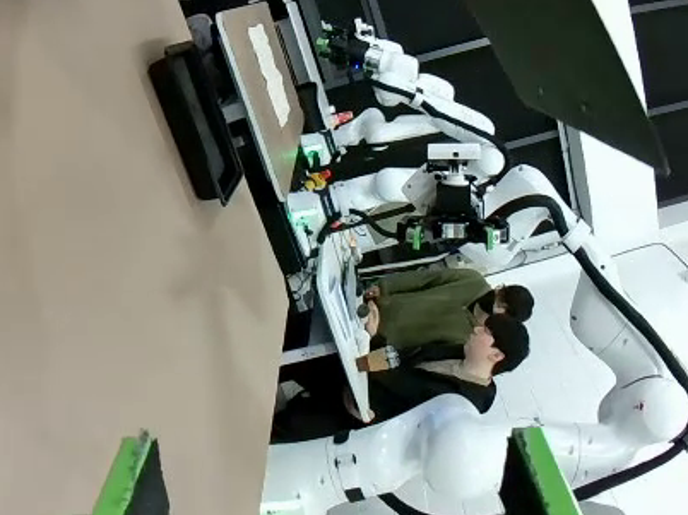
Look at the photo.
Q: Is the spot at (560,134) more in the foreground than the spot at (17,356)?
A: no
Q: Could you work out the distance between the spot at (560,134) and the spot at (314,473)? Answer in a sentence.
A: In the real scene, the spot at (560,134) and the spot at (314,473) are separated by 446.3 cm, point to point.
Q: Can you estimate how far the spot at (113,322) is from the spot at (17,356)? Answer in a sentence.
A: The Euclidean distance from the spot at (17,356) to the spot at (113,322) measures 12.1 cm.
